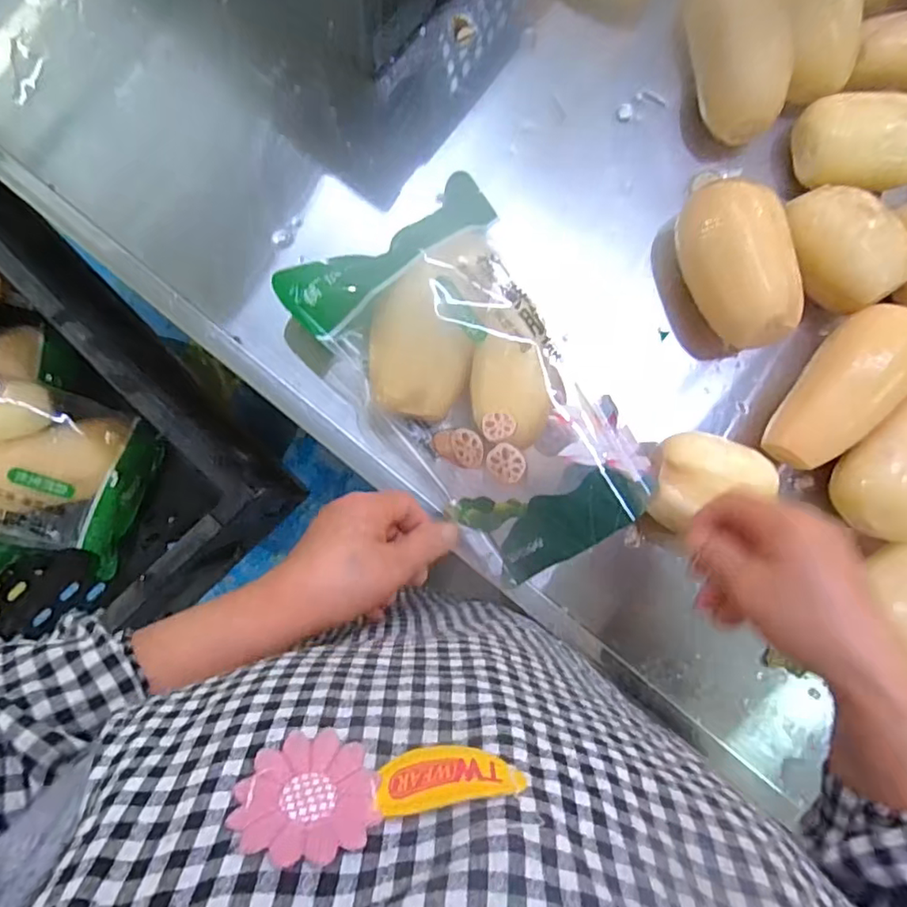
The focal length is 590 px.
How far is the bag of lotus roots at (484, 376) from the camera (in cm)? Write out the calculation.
Edges: (393, 236), (591, 548)
Real size ≈ 26.6 cm
Size in the image = √((591 − 393)² + (548 − 236)²) = 370 px
Depth = focal length × real size ÷ size in the image = 590 × 26.6 ÷ 370 = 42.4 cm
